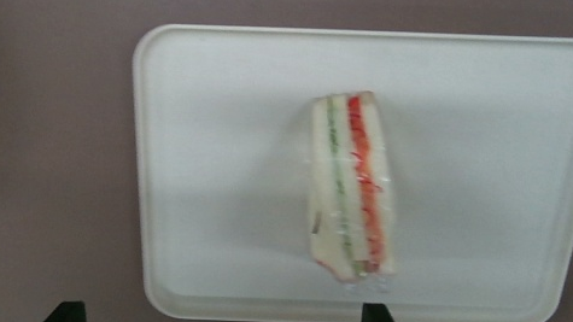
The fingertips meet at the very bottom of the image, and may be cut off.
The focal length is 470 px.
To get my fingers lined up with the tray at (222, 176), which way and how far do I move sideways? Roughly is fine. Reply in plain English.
From here, 2 centimeters left.
